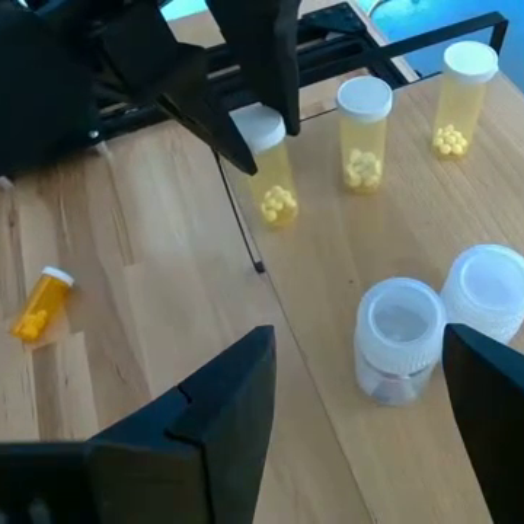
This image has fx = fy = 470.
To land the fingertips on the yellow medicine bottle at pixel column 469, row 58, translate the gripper 6.3 cm to the right, 6.9 cm up and 16.1 cm forward.
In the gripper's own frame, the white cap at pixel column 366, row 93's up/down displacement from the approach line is 5.2 cm up.
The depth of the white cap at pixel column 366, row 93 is 22.7 cm.
